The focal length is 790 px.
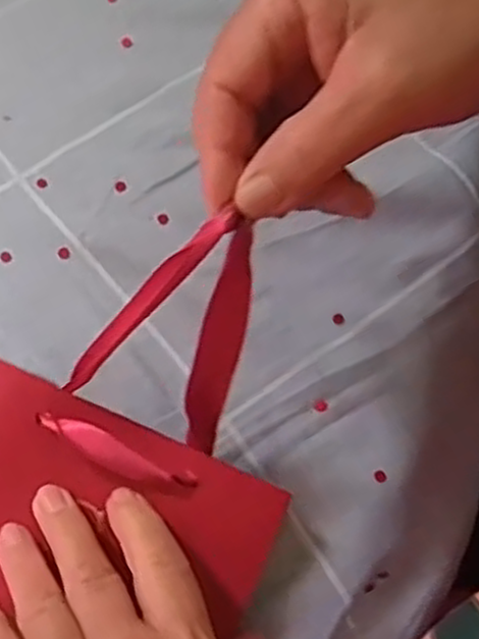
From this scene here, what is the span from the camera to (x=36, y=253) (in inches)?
14.22

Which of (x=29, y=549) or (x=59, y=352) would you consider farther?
(x=59, y=352)

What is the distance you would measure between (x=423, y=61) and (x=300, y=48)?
38 mm

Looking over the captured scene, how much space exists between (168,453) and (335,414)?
8.1cm

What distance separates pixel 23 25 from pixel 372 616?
333mm

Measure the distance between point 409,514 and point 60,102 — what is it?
0.257 m

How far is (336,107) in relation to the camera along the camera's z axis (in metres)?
0.238

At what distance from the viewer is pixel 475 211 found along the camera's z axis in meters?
0.390

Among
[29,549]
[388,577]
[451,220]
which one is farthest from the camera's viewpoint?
[451,220]

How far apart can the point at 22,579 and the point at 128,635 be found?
0.192ft

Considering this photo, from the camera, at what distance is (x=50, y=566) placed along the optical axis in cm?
27.9

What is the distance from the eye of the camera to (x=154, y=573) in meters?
0.260

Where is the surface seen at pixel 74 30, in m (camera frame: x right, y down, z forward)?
(-0.086, -0.149, 0.410)

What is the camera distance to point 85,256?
1.186ft

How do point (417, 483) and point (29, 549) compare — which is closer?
point (29, 549)

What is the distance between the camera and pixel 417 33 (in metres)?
0.231

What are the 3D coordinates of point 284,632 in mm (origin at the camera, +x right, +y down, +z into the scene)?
(18, 126, 314)

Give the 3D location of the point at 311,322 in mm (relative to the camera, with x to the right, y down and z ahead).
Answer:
(31, 2, 354)

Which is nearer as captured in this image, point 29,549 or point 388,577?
point 29,549

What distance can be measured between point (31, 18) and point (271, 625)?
321 mm

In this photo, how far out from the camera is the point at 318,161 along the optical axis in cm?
24.4

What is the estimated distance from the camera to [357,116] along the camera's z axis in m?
0.237

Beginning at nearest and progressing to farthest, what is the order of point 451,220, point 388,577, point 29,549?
point 29,549 < point 388,577 < point 451,220
